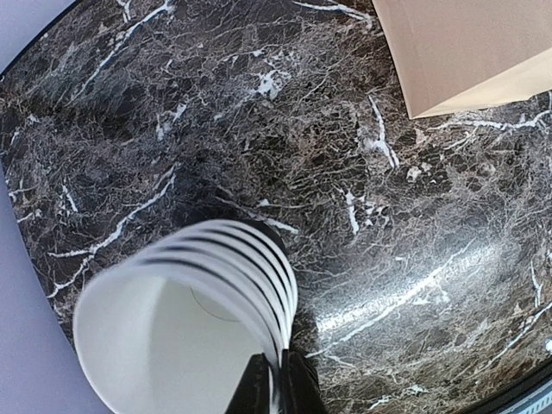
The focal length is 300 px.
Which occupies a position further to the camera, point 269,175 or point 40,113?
point 40,113

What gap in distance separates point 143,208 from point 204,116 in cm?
11.5

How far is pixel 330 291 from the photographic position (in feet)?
0.913

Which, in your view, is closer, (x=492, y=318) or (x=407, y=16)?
(x=407, y=16)

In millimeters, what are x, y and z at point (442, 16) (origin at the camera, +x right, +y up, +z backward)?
(107, 118, -134)

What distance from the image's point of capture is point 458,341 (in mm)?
267

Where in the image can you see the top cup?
[165, 346]

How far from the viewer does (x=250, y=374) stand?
0.249ft

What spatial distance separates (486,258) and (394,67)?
21.9 centimetres

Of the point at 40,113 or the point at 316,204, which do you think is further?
the point at 40,113

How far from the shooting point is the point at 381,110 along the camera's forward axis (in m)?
0.252

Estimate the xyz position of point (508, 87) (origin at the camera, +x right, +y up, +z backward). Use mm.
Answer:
(154, 77, -136)

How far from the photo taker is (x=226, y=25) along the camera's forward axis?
0.259 metres

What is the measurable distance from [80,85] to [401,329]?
45.9cm

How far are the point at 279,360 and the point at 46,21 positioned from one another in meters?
0.501

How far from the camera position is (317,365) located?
0.951 feet

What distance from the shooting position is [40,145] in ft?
0.999

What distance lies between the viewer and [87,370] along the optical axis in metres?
0.096
